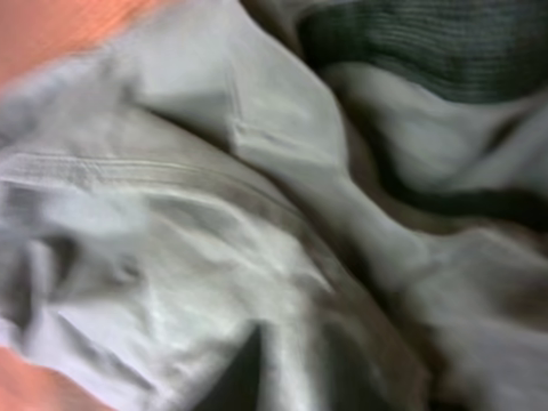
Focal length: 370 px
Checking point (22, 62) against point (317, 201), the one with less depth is point (317, 201).
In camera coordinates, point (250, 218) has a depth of 133 mm.
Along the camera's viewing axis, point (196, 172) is 149 mm out.
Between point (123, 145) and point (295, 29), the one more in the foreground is point (295, 29).
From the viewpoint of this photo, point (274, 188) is 138 mm away.
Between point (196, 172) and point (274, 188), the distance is 33 mm.
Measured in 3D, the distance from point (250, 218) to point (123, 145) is 82 mm.
